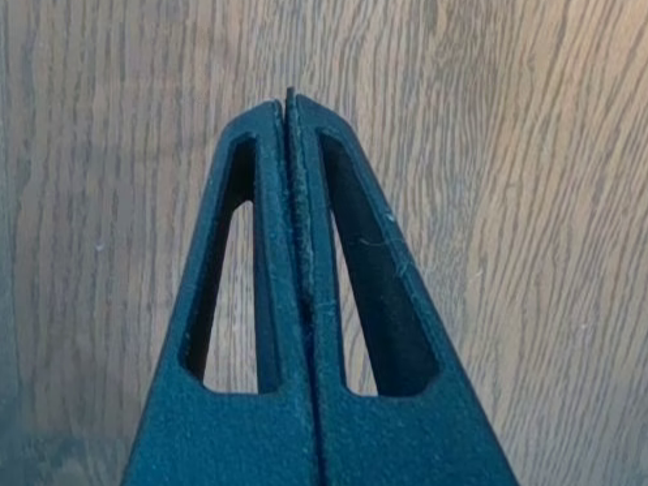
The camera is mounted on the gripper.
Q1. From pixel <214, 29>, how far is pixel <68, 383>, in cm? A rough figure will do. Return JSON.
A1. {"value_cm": 23}

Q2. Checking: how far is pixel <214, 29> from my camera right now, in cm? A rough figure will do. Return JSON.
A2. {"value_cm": 40}

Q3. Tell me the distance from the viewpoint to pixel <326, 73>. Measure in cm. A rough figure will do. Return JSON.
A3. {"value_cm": 41}

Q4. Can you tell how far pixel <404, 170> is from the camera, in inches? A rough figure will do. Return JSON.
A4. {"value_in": 17}

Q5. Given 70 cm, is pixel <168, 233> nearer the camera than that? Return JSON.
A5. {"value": true}

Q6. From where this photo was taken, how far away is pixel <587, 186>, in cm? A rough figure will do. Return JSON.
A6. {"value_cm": 45}

